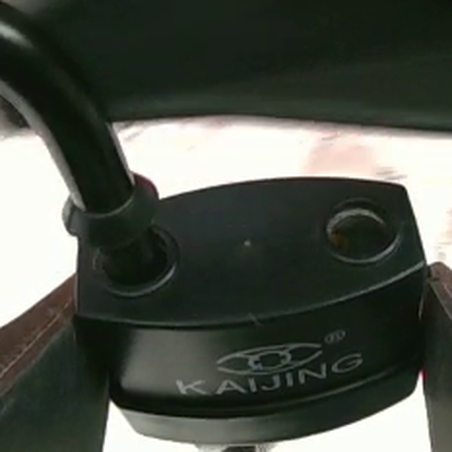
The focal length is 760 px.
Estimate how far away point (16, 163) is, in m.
0.33
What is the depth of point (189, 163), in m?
0.36
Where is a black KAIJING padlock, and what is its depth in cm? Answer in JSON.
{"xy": [280, 330], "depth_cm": 11.0}
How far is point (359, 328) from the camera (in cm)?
11.6
